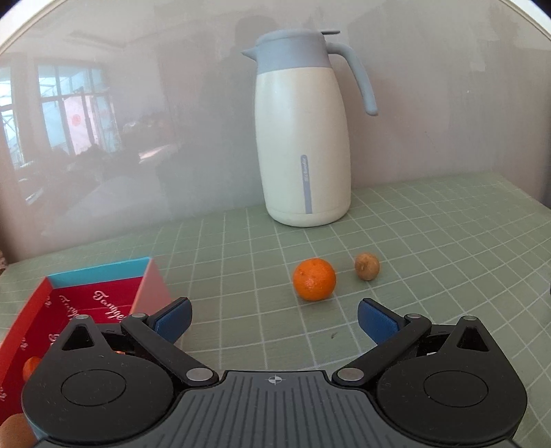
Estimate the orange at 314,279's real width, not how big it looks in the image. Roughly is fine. 37 mm
